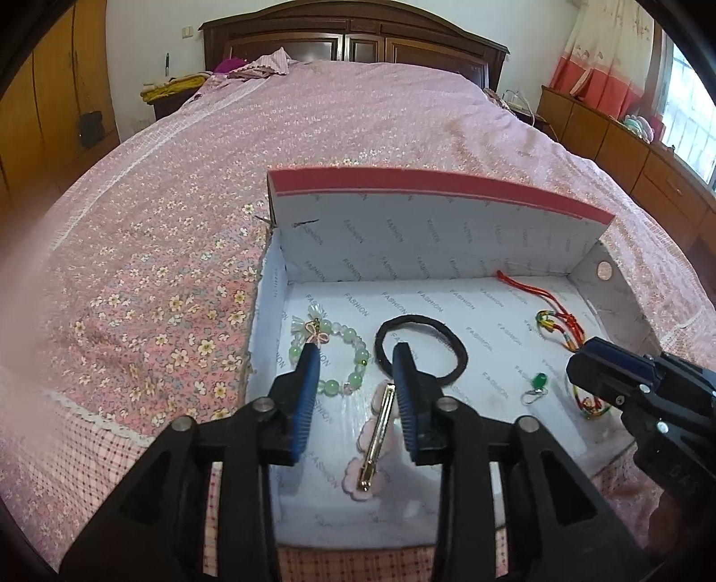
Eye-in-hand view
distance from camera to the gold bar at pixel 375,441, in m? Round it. 0.12
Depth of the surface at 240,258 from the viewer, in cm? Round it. 20
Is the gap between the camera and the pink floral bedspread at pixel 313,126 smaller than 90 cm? yes
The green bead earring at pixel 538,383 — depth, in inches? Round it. 6
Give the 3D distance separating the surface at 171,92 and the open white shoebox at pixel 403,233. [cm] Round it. 173
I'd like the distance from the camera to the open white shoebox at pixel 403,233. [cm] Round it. 17
